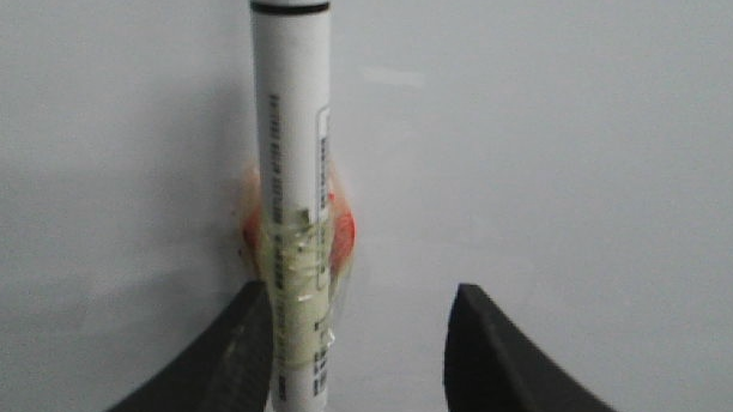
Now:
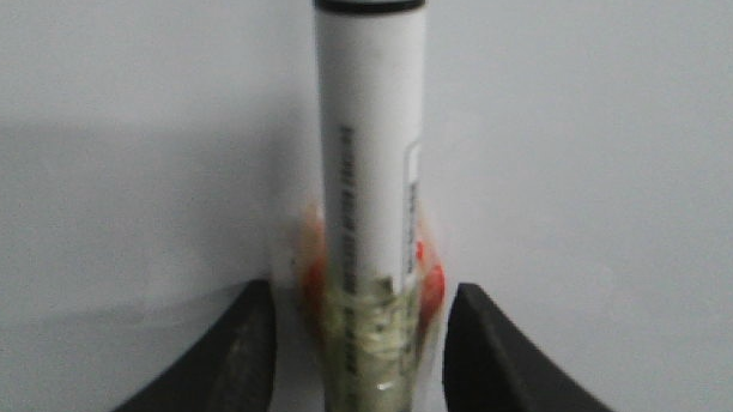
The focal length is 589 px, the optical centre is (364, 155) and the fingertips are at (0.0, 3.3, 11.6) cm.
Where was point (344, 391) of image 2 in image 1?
[274, 305]
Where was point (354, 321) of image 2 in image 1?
[281, 245]
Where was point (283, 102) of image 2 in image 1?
[226, 83]
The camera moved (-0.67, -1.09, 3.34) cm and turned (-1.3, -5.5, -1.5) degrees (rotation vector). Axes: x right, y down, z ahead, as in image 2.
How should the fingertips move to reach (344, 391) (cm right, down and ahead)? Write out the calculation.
Same point in image 1: (274, 305)
Lens distortion: small
Corrected for the turn = (274, 305) rotated by (1.3, 5.5, 1.5) degrees = (328, 288)
Shift in y = 288 - 391 = -103 px
Pixels from centre = 288 - 155 = 133 px
Depth = (focal length · move down - pixels from centre · move ahead) / shift = (589 · (-1.09) - 133 · 3.34) / (-103) = (-642.01 - 444.22) / (-103) = -1086.23 / (-103) = 10.5 cm
Right of the camera = (x - centre x) · depth / focal length = (344 - 364) · 10.5 / 589 = -0.4 cm
Down from the camera = (y - centre y) · depth / focal length = (391 - 155) · 10.5 / 589 = 4.2 cm
From the fingertips = (right, down, depth) - fingertips = (-0.4, 4.2, 10.5) - (0.0, 3.3, 11.6) = (-0.4, 0.9, -1.1) cm
Would closing now pinch that exact spot? yes
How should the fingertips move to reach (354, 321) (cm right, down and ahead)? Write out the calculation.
Same point in image 1: (281, 245)
Lens distortion: small
Corrected for the turn = (281, 245) rotated by (1.3, 5.5, 1.5) degrees = (336, 229)
Shift in y = 229 - 321 = -92 px
Pixels from centre = 229 - 155 = 74 px
Depth = (focal length · move down - pixels from centre · move ahead) / shift = (589 · (-1.09) - 74 · 3.34) / (-92) = (-642.01 - 247.16) / (-92) = -889.17 / (-92) = 9.7 cm
Right of the camera = (x - centre x) · depth / focal length = (354 - 364) · 9.7 / 589 = -0.2 cm
Down from the camera = (y - centre y) · depth / focal length = (321 - 155) · 9.7 / 589 = 2.7 cm
From the fingertips = (right, down, depth) - fingertips = (-0.2, 2.7, 9.7) - (0.0, 3.3, 11.6) = (-0.2, -0.6, -1.9) cm
Would closing now pinch that exact spot? maybe
